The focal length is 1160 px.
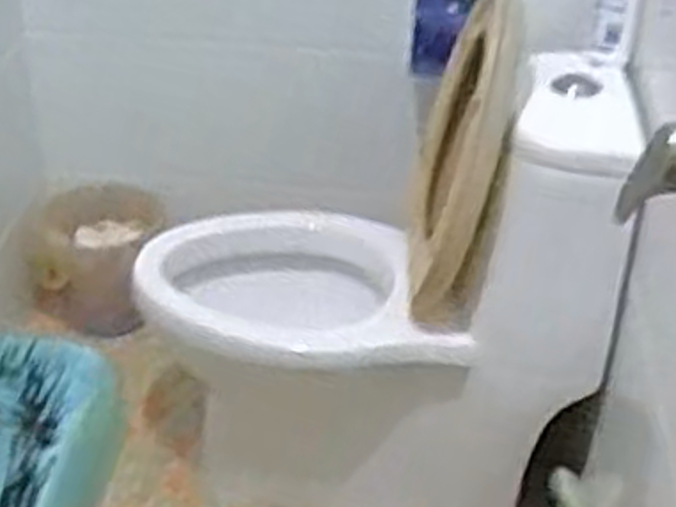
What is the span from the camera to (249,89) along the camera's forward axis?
2.421m

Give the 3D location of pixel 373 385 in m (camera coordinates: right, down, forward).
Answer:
(0.059, 0.218, 1.906)

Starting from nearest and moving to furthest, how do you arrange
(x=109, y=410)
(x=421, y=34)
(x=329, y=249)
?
1. (x=109, y=410)
2. (x=329, y=249)
3. (x=421, y=34)

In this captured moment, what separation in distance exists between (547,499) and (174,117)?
1144mm

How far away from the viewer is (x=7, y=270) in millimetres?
2137

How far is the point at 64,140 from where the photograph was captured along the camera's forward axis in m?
2.366

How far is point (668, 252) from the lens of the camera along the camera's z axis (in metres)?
1.546

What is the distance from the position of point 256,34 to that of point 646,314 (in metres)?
1.099

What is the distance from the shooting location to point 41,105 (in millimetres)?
2303

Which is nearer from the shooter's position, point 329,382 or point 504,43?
point 504,43

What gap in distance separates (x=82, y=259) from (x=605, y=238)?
105.2cm

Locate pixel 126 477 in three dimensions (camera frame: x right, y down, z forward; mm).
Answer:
(-359, 382, 1951)

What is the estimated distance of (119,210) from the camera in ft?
7.334

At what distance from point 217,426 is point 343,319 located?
324 mm

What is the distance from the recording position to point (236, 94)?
7.956 feet

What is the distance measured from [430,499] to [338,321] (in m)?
0.340

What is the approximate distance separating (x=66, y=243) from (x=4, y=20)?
1.432 ft

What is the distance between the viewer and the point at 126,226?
7.397ft

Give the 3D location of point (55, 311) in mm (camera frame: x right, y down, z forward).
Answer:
(-539, 110, 2198)

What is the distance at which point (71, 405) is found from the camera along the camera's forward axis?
3.089 feet

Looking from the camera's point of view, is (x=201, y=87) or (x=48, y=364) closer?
(x=48, y=364)

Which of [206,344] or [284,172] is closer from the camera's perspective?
[206,344]

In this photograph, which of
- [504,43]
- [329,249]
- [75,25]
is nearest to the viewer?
[504,43]
